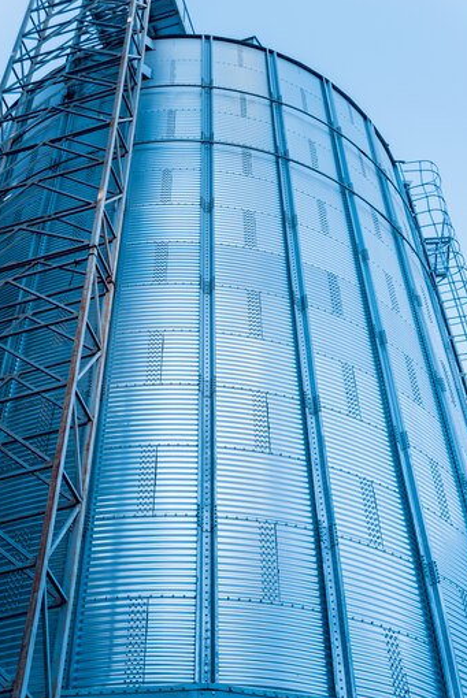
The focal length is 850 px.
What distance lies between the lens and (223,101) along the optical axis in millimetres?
19255

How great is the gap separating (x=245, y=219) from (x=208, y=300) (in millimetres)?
2584

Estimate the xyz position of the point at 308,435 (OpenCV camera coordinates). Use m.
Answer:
(1.15, 1.33, 12.96)

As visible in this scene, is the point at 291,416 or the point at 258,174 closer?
the point at 291,416

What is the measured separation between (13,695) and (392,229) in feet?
46.9

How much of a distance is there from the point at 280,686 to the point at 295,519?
246 centimetres

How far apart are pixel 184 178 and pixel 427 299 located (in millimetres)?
6666

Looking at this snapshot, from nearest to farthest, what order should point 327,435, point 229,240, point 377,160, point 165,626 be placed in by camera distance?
point 165,626
point 327,435
point 229,240
point 377,160

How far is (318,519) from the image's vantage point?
39.2 ft

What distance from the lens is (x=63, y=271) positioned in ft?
49.8

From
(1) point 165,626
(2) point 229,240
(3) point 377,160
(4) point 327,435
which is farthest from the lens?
(3) point 377,160

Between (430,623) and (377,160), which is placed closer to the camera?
(430,623)

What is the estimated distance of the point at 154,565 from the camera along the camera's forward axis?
35.9 ft

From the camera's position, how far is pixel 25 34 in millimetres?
22011

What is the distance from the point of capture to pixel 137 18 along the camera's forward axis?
69.0ft

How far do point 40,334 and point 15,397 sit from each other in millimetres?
2454

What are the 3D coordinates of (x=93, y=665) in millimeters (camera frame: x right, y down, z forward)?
(-1654, 3753, 9982)

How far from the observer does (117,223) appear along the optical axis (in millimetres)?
14931

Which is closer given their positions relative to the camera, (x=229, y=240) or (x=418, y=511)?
(x=418, y=511)

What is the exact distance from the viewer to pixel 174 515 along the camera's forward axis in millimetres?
11453

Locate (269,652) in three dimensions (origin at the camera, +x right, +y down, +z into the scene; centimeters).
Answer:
(44, 373, 1034)

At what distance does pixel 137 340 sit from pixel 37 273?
1.96m

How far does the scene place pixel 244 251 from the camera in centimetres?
1555
